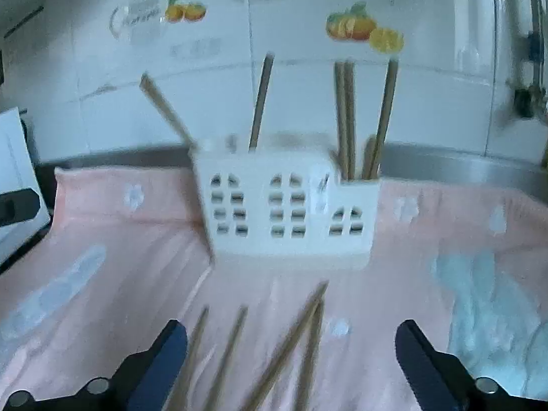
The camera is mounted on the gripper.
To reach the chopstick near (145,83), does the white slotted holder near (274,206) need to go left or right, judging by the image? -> left
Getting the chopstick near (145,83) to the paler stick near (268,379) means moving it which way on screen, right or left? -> right
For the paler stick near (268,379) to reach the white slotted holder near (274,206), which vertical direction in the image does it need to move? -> up
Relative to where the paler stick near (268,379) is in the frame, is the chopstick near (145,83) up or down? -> up
